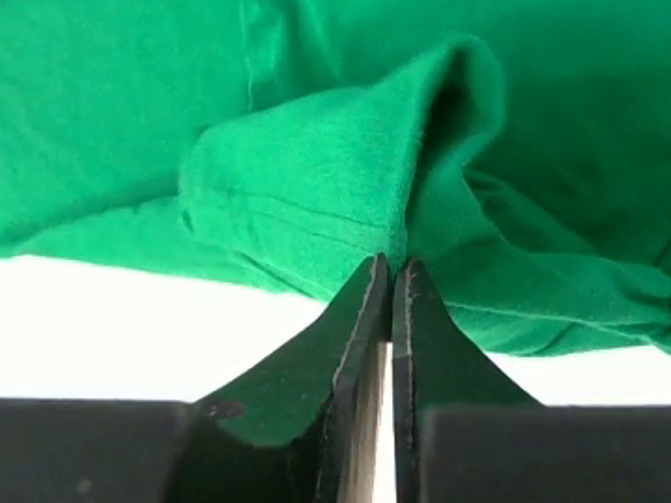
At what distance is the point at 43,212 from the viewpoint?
1.488 feet

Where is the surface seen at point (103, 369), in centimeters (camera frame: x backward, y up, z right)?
(-48.5, -7.3, -14.3)

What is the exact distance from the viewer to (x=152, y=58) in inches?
13.10

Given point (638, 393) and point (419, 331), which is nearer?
point (419, 331)

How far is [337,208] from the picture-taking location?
191 mm

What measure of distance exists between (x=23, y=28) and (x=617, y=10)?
1.036 feet

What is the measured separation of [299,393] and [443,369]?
18 mm

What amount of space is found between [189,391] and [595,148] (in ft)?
0.949

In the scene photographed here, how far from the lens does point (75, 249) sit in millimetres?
426

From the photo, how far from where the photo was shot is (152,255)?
0.366m

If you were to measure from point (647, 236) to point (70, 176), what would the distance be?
317 mm

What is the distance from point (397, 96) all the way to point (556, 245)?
75 millimetres

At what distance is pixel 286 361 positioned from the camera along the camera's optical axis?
0.093 metres

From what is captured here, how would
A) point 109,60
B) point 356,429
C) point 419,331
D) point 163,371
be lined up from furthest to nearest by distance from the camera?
point 163,371, point 109,60, point 419,331, point 356,429

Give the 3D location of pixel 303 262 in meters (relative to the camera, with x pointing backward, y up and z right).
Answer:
(-0.212, -0.003, -0.009)

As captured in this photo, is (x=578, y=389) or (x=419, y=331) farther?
(x=578, y=389)

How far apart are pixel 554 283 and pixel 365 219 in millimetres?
55

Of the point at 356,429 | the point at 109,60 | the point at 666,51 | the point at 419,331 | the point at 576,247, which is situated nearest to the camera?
the point at 356,429

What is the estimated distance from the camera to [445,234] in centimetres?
17.9

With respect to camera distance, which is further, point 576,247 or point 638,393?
point 638,393

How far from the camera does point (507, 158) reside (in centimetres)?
23.1

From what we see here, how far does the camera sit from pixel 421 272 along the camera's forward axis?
0.439 feet

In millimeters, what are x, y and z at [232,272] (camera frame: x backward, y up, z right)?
(-324, -8, -43)
